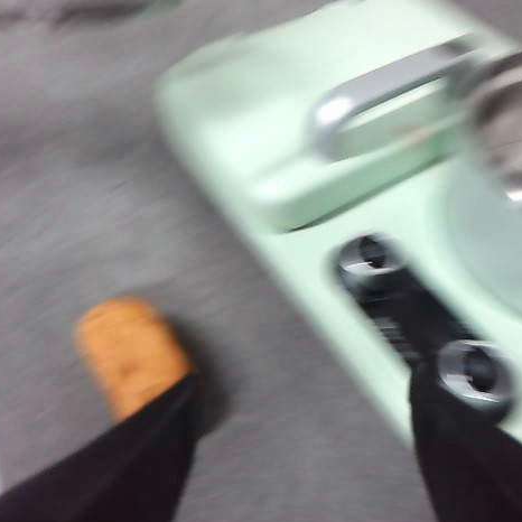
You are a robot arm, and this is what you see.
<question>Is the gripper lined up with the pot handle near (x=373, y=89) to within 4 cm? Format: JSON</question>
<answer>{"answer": false}</answer>
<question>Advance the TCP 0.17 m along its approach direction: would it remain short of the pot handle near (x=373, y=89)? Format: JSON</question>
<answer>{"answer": true}</answer>
